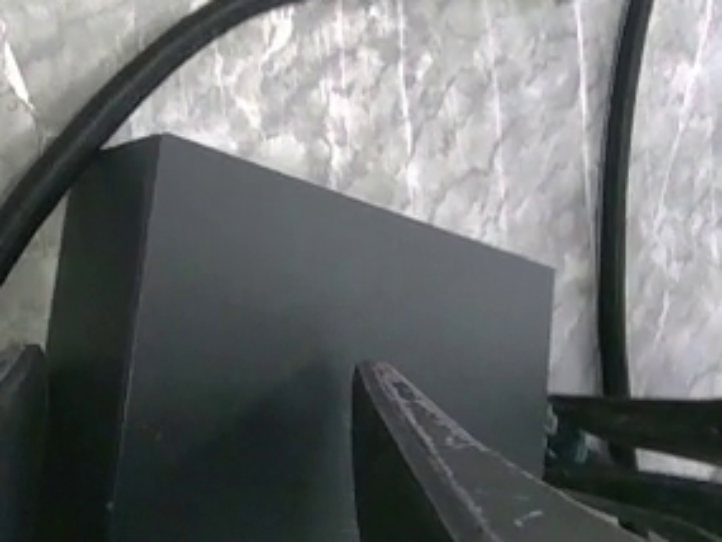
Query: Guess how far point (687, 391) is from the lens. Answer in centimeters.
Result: Roughly 30.9 centimeters
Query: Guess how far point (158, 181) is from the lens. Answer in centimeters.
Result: Roughly 13.7 centimeters
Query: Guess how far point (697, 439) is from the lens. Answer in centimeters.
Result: Roughly 20.6 centimeters
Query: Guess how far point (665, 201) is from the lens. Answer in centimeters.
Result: Roughly 30.6 centimeters
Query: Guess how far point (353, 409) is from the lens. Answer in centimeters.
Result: Roughly 14.9 centimeters
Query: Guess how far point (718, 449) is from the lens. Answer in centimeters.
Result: Roughly 20.4 centimeters
